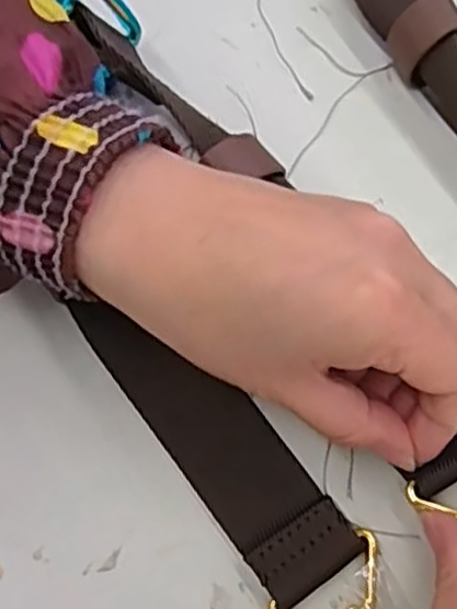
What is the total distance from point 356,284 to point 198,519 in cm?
10.7

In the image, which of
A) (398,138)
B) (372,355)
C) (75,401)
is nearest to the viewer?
(372,355)

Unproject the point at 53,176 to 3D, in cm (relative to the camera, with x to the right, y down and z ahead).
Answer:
(-4.5, -3.3, 20.7)

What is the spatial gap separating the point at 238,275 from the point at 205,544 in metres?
0.10

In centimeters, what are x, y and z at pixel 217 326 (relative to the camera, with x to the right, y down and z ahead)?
(-0.2, 0.7, 20.7)

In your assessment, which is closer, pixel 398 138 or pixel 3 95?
pixel 3 95

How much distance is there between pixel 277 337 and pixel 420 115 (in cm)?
14.9

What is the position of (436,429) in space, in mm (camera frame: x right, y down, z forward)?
(66, 40, 226)

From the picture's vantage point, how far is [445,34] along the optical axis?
0.28 m

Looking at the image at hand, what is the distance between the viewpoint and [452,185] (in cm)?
29.0

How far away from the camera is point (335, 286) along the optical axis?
0.20 m

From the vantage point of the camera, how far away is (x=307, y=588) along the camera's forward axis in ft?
0.77

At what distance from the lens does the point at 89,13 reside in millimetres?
288

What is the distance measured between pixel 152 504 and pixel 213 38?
193 millimetres

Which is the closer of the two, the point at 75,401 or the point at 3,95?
the point at 3,95

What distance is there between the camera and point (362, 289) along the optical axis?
195mm

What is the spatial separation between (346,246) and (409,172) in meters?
0.11

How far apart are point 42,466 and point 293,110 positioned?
0.17m

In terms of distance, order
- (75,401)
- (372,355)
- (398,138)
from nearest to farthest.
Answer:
(372,355), (75,401), (398,138)

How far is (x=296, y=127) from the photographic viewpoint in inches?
11.97

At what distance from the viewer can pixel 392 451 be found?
0.23 meters

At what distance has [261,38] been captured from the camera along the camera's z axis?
0.32m
